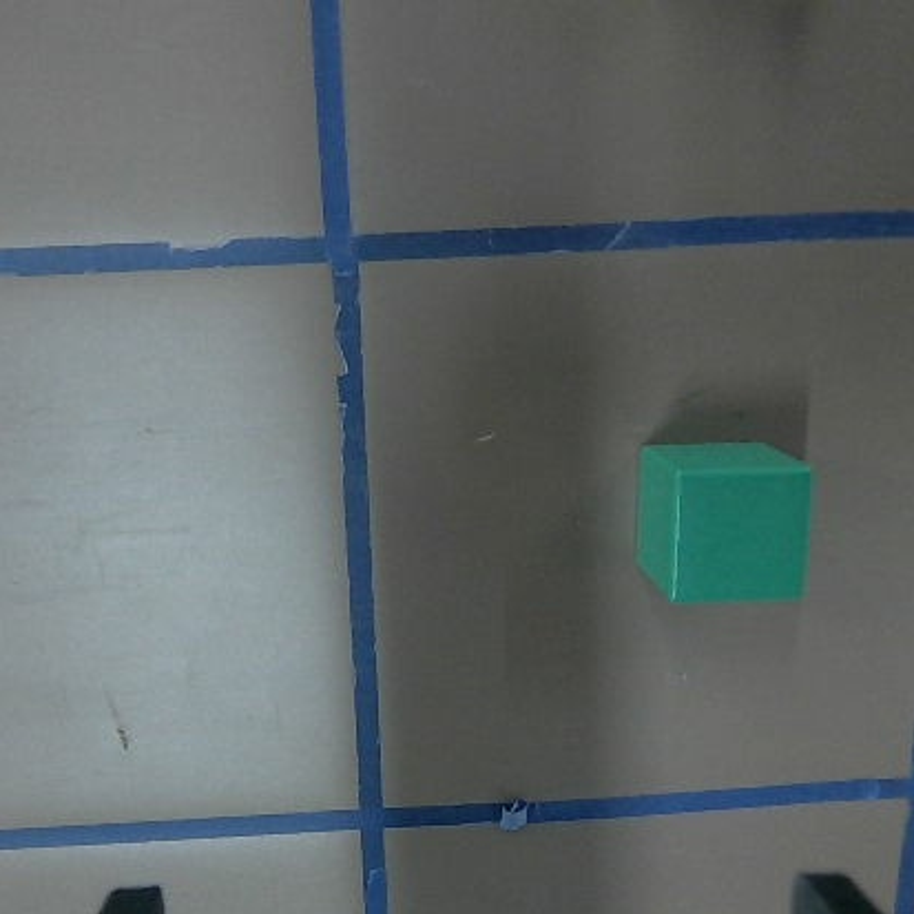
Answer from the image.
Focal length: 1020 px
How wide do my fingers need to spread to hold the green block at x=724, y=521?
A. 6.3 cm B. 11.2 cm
A.
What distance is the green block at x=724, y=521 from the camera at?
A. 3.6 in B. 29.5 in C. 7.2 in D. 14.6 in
D.
